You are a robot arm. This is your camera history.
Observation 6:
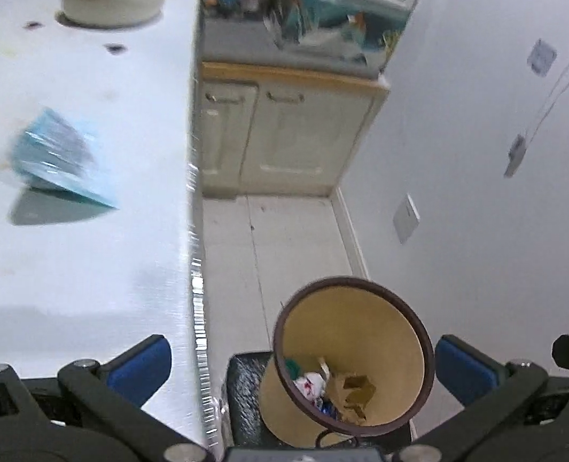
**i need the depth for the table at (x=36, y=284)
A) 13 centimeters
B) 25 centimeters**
B

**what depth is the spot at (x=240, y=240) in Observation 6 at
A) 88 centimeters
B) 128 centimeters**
B

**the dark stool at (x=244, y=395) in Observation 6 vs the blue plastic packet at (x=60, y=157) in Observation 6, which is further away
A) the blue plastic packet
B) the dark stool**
B

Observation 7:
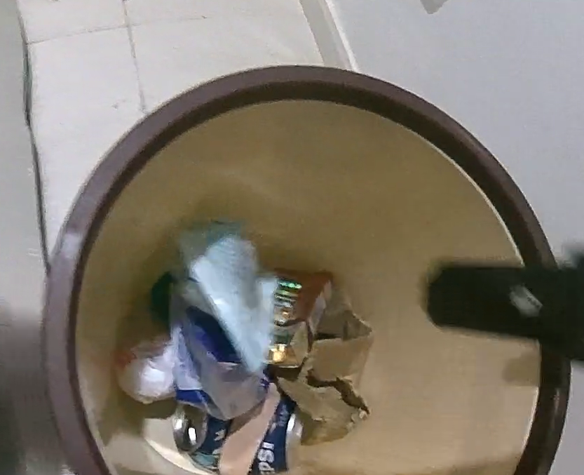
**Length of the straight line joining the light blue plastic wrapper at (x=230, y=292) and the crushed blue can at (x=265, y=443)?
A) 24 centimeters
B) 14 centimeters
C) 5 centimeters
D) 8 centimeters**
B

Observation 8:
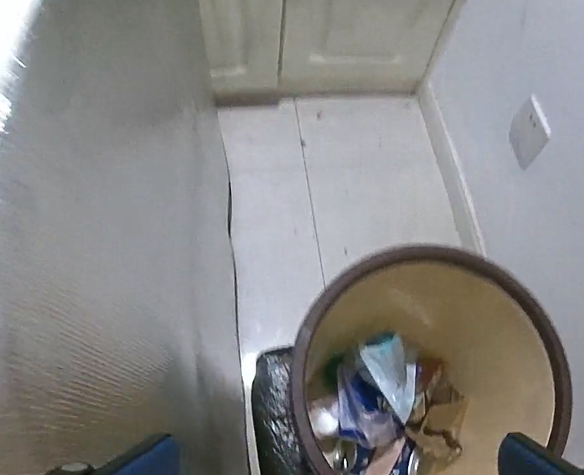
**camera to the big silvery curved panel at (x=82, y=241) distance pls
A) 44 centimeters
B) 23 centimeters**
B

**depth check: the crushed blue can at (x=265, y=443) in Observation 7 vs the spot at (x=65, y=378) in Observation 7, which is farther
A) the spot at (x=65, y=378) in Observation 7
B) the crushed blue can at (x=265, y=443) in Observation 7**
B

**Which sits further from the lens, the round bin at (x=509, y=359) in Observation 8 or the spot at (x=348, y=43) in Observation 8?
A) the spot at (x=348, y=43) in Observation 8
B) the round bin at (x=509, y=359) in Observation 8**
A

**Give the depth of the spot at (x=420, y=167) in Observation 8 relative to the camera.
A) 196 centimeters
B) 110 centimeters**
B

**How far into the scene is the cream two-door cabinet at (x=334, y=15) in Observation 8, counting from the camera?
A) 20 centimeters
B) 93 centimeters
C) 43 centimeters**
B

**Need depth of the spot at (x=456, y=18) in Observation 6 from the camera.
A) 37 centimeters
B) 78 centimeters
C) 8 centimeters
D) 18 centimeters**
B

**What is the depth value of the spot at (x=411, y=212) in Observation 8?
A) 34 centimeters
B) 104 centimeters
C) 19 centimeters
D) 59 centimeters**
B

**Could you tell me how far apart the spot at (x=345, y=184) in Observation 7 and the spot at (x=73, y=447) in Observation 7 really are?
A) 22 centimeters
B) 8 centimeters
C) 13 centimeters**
A

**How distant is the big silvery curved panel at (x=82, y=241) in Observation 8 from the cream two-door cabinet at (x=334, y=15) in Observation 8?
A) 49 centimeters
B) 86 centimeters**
B

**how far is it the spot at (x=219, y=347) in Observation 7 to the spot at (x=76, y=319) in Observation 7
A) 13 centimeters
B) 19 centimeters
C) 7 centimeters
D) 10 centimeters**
B

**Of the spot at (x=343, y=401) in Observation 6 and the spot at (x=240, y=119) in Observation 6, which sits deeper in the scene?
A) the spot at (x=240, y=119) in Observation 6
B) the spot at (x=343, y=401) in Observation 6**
A

